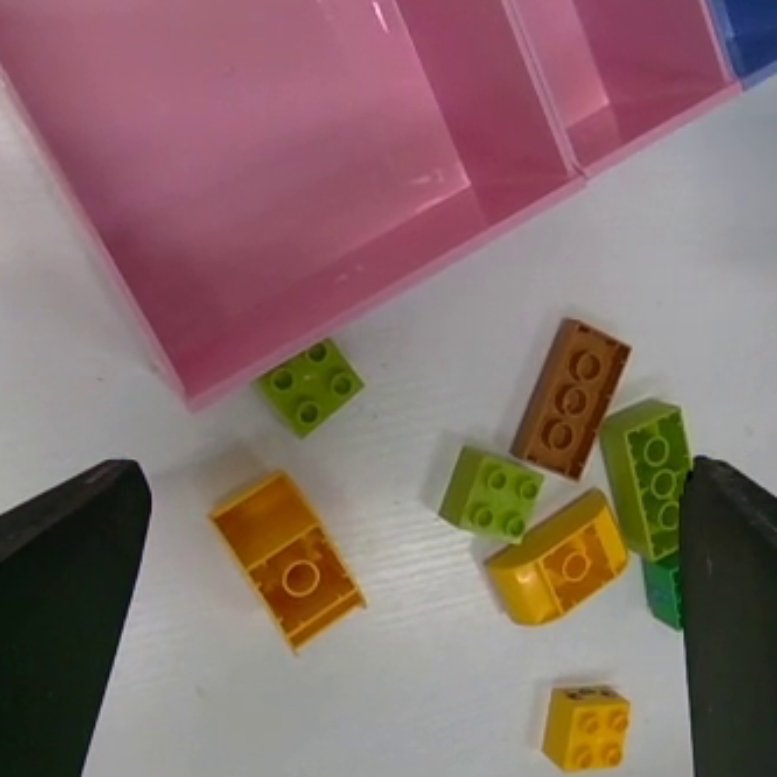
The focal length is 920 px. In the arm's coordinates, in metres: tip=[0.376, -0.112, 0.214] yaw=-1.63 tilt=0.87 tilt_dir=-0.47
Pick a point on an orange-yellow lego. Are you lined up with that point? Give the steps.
Orange-yellow lego: pixel (281, 544)
Going straight down, the gripper lands at: (211, 399)
Gap right in the picture: about 0.030 m
Gap up in the picture: about -0.055 m
Picture right, in the arm's axes = (cos(yaw), sin(yaw)) = (cos(-1.63), sin(-1.63)) = (-0.059, -0.998)
Picture up, in the arm's axes = (-sin(yaw), cos(yaw)) = (0.998, -0.059)
Move = gap right * picture right + gap up * picture up = 0.030 * (-0.059, -0.998) + (-0.055) * (0.998, -0.059) = (-0.057, -0.027) m
Goal = tip + move = (0.376, -0.112) + (-0.057, -0.027) = (0.319, -0.139) m
Length of the move = sqrt((-0.057)^2 + (-0.027)^2) = 0.063 m
Lined up (within 0.02 m)? 0.063 >= 0.02, so no
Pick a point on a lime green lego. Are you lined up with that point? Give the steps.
Lime green lego: pixel (493, 491)
Going straight down, the gripper lands at: (211, 399)
Gap right in the picture: about 0.124 m
Gap up in the picture: about -0.050 m
Picture right, in the arm's axes = (cos(yaw), sin(yaw)) = (cos(-1.63), sin(-1.63)) = (-0.059, -0.998)
Picture up, in the arm's axes = (-sin(yaw), cos(yaw)) = (0.998, -0.059)
Move = gap right * picture right + gap up * picture up = 0.124 * (-0.059, -0.998) + (-0.050) * (0.998, -0.059) = (-0.057, -0.121) m
Goal = tip + move = (0.376, -0.112) + (-0.057, -0.121) = (0.319, -0.233) m
Length of the move = sqrt((-0.057)^2 + (-0.121)^2) = 0.134 m
Lined up (within 0.02 m)? 0.134 >= 0.02, so no
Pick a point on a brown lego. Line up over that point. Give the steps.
Brown lego: pixel (586, 362)
Going straight down, the gripper lands at: (211, 399)
Gap right in the picture: about 0.177 m
Gap up in the picture: about -0.001 m
Picture right, in the arm's axes = (cos(yaw), sin(yaw)) = (cos(-1.63), sin(-1.63)) = (-0.059, -0.998)
Picture up, in the arm's axes = (-sin(yaw), cos(yaw)) = (0.998, -0.059)
Move = gap right * picture right + gap up * picture up = 0.177 * (-0.059, -0.998) + (-0.001) * (0.998, -0.059) = (-0.011, -0.177) m
Goal = tip + move = (0.376, -0.112) + (-0.011, -0.177) = (0.365, -0.289) m
Length of the move = sqrt((-0.011)^2 + (-0.177)^2) = 0.177 m
Lined up before the move (within 0.02 m)? 0.177 >= 0.02, so no
